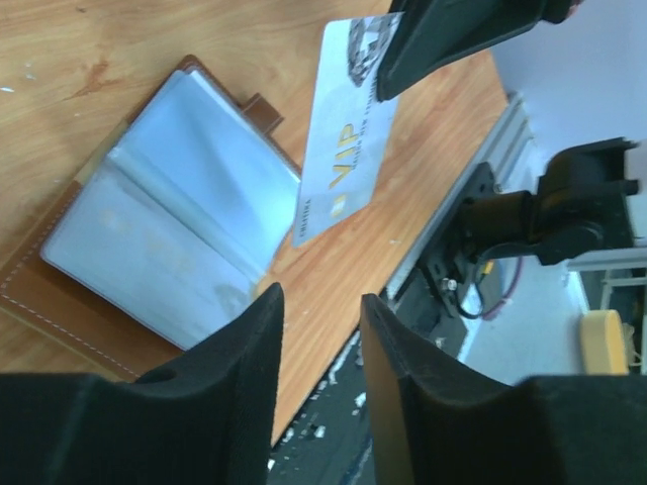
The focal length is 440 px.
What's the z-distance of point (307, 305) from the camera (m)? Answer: About 0.274 metres.
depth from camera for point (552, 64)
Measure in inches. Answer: About 23.6 inches.
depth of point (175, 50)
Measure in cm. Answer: About 22.5 centimetres.
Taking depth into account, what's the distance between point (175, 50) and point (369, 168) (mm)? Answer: About 122 millimetres.
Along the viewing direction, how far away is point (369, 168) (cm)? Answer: About 19.0 centimetres.
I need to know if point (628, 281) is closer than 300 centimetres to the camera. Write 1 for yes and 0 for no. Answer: 0
